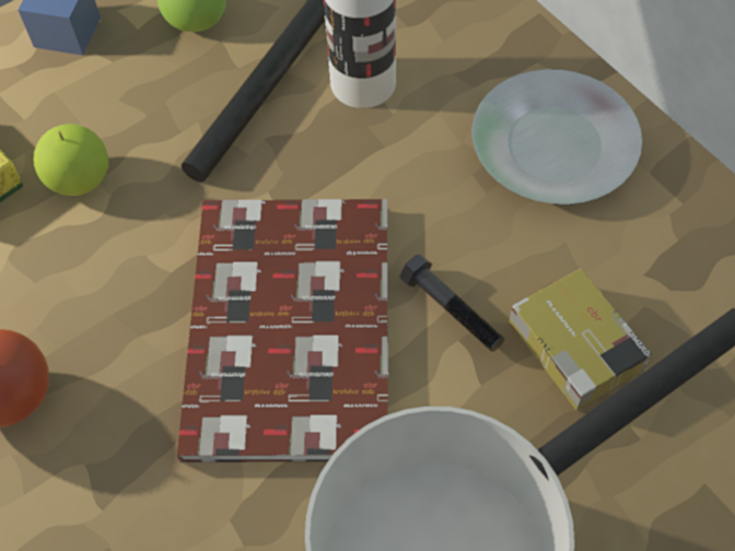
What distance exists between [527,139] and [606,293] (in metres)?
0.16

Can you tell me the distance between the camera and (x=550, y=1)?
1618mm

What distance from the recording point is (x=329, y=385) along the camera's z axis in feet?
2.69

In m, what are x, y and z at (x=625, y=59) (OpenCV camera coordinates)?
(0.371, -0.311, 1.542)

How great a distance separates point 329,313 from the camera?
851mm

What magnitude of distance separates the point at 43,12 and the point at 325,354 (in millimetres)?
423

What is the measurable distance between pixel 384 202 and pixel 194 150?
0.17 m

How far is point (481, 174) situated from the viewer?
933 mm

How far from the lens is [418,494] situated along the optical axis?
784 millimetres

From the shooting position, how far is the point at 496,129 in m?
0.94

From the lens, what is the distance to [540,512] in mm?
745

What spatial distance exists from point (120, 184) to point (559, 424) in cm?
42.8

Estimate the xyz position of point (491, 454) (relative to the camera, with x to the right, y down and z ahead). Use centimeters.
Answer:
(8.7, 12.6, 75.4)

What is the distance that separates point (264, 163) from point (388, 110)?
12.4cm

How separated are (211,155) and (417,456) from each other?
0.32m

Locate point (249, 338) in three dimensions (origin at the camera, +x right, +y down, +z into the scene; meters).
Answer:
(-0.092, 0.049, 0.841)

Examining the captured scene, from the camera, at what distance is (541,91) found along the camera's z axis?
0.96m

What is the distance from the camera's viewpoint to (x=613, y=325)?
82.5 centimetres
